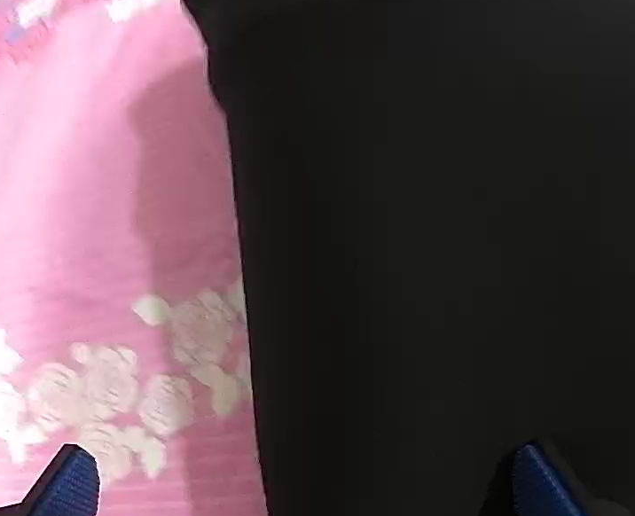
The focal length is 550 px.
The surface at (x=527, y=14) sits 15.9cm from the camera.
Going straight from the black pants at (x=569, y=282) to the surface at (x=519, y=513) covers 5.9cm.
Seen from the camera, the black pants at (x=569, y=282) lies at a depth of 13.0cm.
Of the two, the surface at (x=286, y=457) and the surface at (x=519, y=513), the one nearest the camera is the surface at (x=519, y=513).
